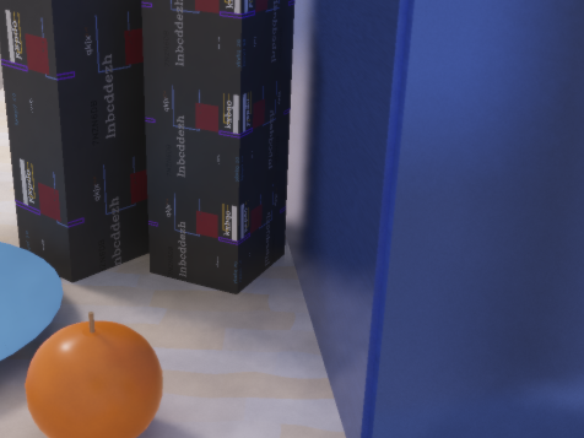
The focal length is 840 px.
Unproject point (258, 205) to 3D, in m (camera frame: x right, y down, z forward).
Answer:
(-0.023, -0.009, 0.576)

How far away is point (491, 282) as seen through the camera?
0.363 m

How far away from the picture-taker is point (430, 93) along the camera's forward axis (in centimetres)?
32.7

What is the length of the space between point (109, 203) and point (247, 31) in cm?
16.0

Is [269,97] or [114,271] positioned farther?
[114,271]

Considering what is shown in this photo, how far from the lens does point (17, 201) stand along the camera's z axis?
0.594m

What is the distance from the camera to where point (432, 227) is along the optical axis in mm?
349

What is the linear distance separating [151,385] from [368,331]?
0.354 feet

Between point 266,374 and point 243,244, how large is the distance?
0.367 feet

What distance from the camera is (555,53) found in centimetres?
32.7

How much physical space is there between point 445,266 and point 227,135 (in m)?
0.219

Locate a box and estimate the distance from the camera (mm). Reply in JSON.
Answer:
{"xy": [217, 120], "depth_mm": 533}

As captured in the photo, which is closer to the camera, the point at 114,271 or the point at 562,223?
the point at 562,223

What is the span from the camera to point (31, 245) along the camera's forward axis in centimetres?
59.9

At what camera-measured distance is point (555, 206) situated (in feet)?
1.156

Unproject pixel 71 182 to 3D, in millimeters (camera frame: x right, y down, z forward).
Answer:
(-145, -24, 555)

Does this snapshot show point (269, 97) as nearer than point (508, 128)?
No

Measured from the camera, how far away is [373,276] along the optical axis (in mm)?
366
